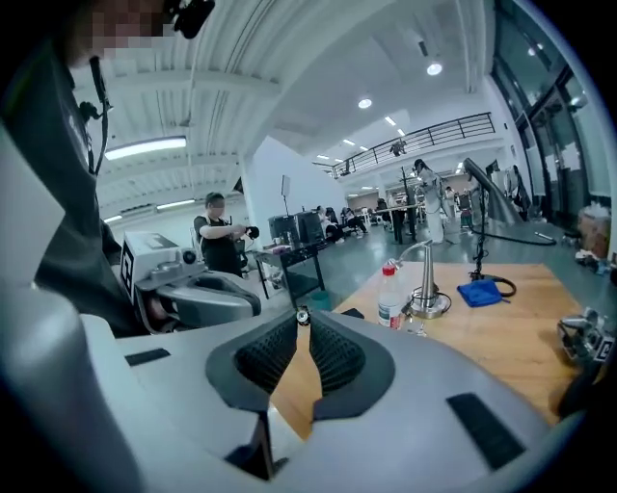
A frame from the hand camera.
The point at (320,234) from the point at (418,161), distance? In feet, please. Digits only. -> 10.2
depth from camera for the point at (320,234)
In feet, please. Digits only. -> 14.4
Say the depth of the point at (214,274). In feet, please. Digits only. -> 0.5
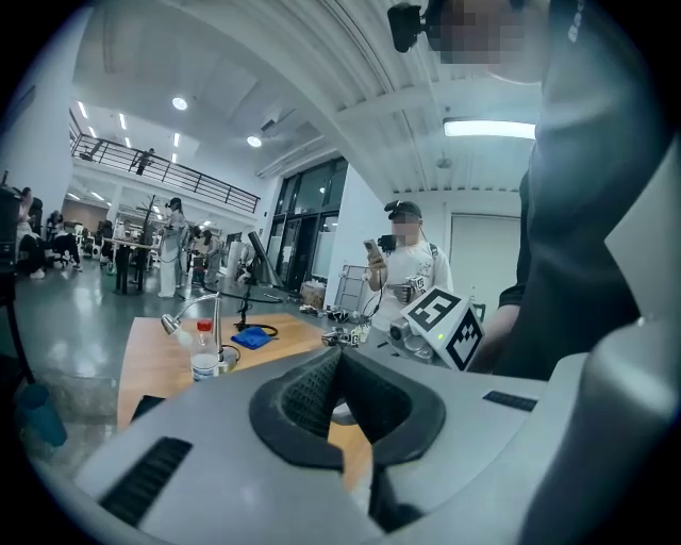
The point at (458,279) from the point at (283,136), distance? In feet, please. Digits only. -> 18.7
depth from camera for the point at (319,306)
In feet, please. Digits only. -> 11.6
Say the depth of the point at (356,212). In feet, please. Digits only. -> 11.2
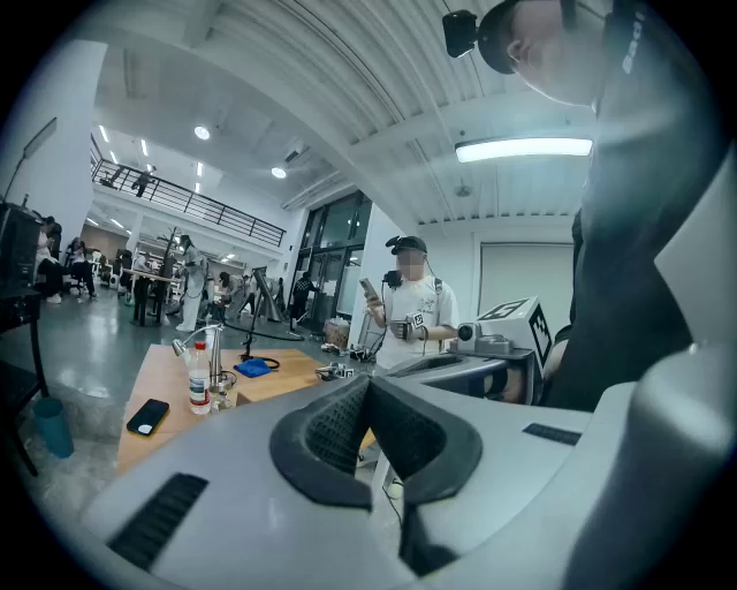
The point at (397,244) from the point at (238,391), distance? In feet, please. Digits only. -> 3.6
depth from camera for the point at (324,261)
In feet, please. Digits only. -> 16.4
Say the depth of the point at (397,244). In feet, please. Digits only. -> 3.5
